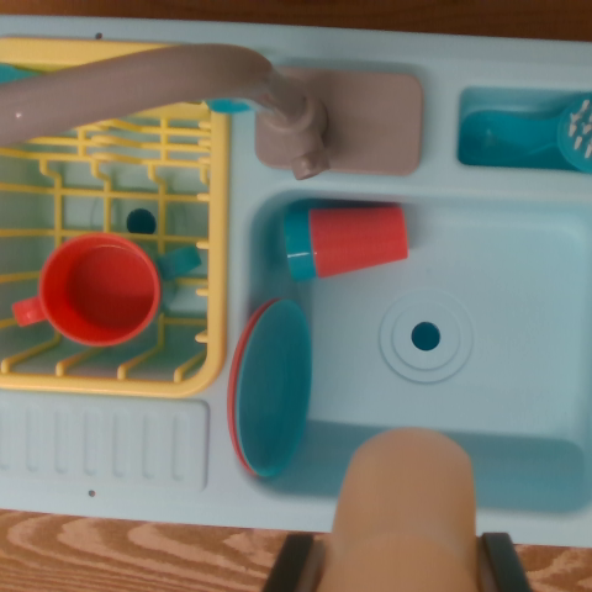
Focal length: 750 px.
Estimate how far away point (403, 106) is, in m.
0.38
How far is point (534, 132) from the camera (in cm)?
40.8
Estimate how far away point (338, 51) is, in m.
0.38
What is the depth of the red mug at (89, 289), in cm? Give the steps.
Real size ≈ 5.9 cm
Opposite edges: (75, 341), (106, 233)
Apparent size = √((106 − 75)² + (341 − 233)²) = 112 px
Depth = focal length × real size ÷ apparent size = 750 × 5.9 ÷ 112 = 39.5 cm
